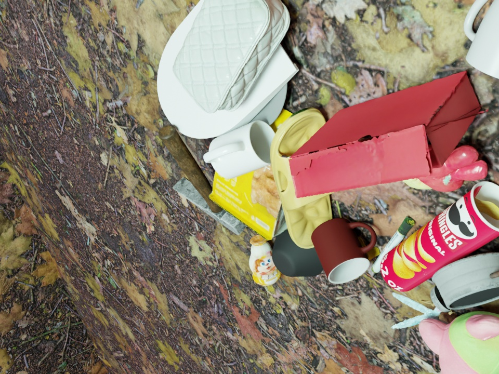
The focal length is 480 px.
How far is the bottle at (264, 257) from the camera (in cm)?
100.5
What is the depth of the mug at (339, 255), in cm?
78.4
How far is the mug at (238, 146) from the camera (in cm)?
76.8
